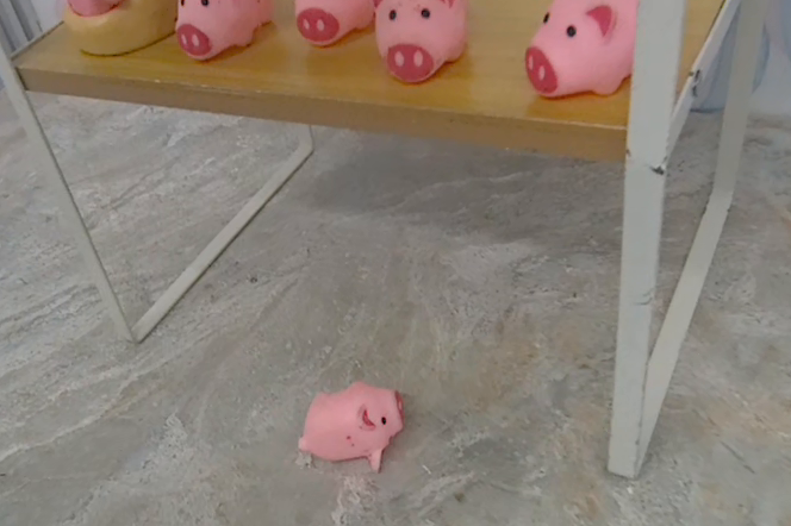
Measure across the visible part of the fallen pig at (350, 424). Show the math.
Physical span ≈ 4.3 cm
Edge pixels: (308, 414), (397, 436)
Span in the image = √((397 − 308)² + (436 − 414)²) = 92 px
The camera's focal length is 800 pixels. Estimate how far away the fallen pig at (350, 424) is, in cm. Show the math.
Depth = focal length × physical span / span in the image = 800 × 4.3 / 92 = 37.4 cm
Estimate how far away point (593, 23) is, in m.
0.23
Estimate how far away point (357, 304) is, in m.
0.46
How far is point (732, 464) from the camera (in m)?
0.34
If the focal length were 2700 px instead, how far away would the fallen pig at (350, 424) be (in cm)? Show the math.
Depth = focal length × physical span / span in the image = 2700 × 4.3 / 92 = 126.2 cm
